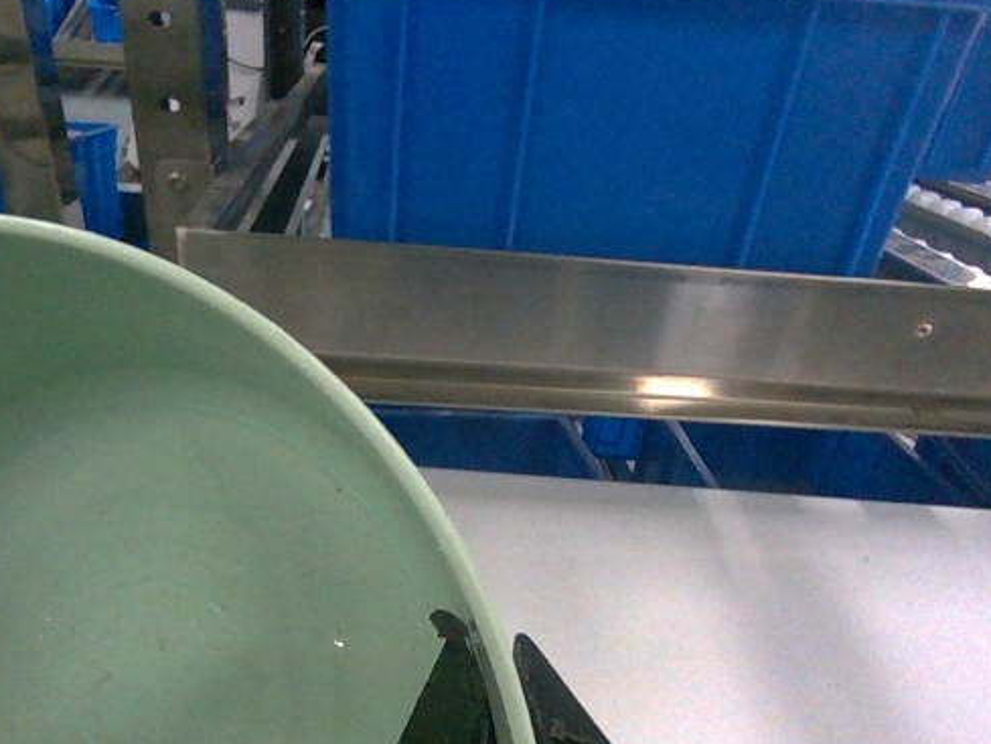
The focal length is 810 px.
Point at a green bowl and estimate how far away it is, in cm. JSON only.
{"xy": [100, 568], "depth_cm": 11.7}
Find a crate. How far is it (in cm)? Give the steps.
Pixel: (679, 116)
Edge pixels: (333, 122), (937, 122)
Size in the image = 937 - 333 = 604 px
Real size ~ 32.6 cm
Depth = focal length * real size / size in the image = 810 * 32.6 / 604 = 43.7 cm
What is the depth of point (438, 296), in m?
0.47
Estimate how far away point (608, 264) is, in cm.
46.1
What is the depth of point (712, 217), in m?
0.46
